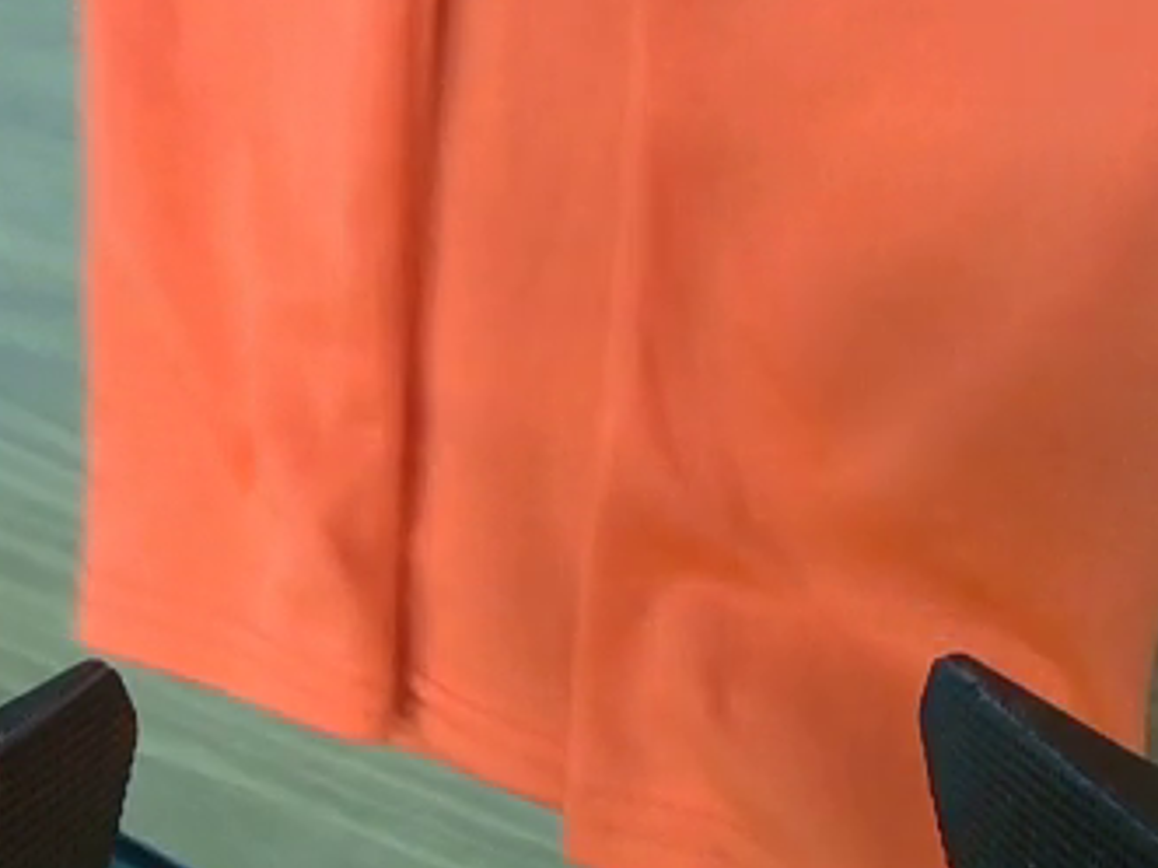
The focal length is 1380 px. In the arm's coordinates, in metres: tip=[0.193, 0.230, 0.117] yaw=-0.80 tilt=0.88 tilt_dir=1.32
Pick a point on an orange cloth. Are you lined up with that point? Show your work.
Orange cloth: at (683, 106)
Going straight down, the gripper lands at: (839, 551)
Offset right in the image ≈ -0.029 m
Offset up in the image ≈ 0.074 m
Image right, in the arm's axes = (cos(yaw), sin(yaw)) = (cos(-0.80), sin(-0.80)) = (0.697, -0.717)
Image up, in the arm's axes = (-sin(yaw), cos(yaw)) = (0.717, 0.697)
Move = offset right * image right + offset up * image up = -0.029 * (0.697, -0.717) + 0.074 * (0.717, 0.697) = (0.033, 0.072) m
Goal = tip + move = (0.193, 0.230) + (0.033, 0.072) = (0.226, 0.302) m
Length of the move = sqrt(0.033^2 + 0.072^2) = 0.079 m
Lined up (within 0.02 m)? 0.079 >= 0.02, so no
